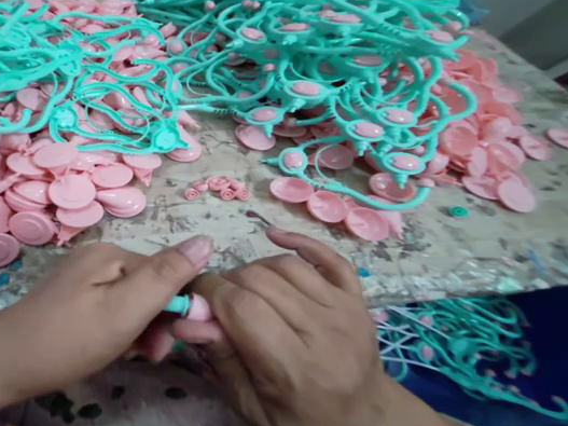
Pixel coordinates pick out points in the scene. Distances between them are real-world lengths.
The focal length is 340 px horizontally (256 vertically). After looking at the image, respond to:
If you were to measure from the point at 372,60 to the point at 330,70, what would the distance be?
0.046 meters

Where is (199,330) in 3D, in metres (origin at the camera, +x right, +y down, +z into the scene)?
(-0.036, 0.065, 0.162)

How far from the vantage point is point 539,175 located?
0.615 m

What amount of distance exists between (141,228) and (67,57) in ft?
0.886

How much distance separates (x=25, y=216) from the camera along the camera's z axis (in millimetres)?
271

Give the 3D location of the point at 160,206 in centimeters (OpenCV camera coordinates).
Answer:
(-12.5, -0.2, 36.4)

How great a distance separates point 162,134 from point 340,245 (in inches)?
9.56

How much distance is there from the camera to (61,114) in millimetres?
308

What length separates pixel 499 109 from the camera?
587mm

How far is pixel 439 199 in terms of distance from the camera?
522 millimetres

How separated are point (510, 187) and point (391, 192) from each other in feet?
0.517

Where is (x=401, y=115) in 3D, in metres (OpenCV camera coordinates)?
(0.117, -0.137, 0.413)

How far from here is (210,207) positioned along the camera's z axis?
0.389 metres

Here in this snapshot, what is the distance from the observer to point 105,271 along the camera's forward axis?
152mm

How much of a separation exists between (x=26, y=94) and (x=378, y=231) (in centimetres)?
44.1

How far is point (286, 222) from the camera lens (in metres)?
0.422

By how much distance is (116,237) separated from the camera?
332 millimetres
